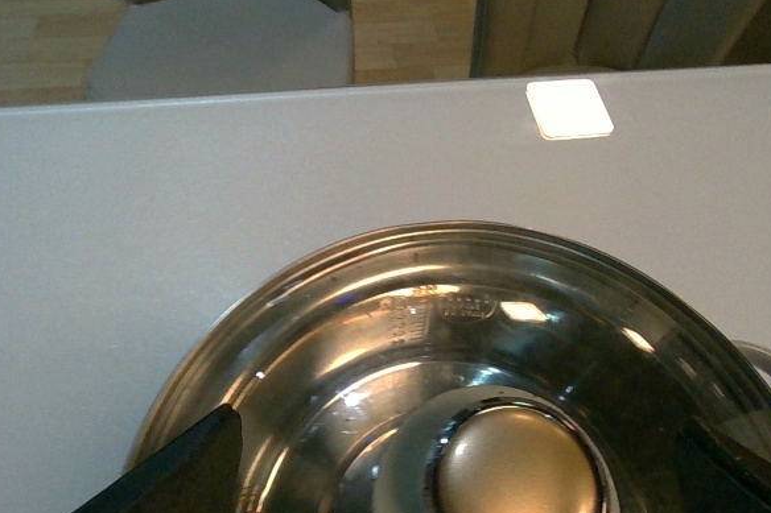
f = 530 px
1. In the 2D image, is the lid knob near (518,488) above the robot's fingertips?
nope
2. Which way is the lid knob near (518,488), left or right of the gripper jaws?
right
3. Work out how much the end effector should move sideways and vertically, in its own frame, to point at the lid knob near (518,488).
0.7 in to the right and 1.1 in down
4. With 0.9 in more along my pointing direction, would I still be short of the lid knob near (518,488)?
nope
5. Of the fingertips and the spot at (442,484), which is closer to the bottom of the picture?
the spot at (442,484)
